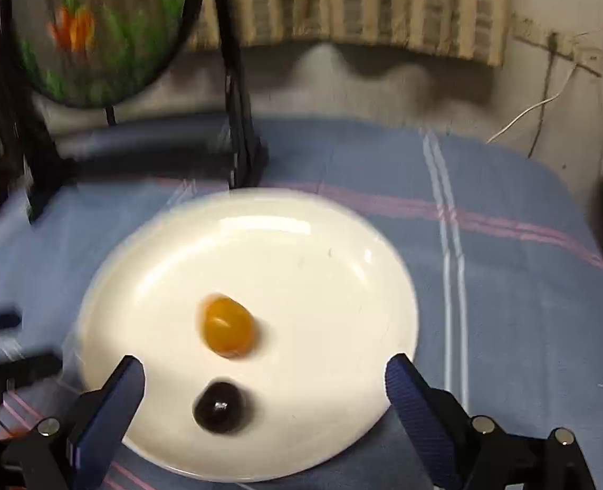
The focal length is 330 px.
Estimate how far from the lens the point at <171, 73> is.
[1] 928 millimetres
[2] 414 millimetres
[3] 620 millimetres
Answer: 1
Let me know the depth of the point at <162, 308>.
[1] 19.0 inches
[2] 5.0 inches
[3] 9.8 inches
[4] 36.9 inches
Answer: 3
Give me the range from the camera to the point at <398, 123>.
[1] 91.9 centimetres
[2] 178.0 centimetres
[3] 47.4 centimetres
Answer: 1
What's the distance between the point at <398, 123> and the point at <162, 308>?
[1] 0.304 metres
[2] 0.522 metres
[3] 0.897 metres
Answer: 3
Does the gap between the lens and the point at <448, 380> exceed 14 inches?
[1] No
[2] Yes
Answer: 1
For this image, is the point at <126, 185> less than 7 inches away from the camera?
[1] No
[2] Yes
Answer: 1
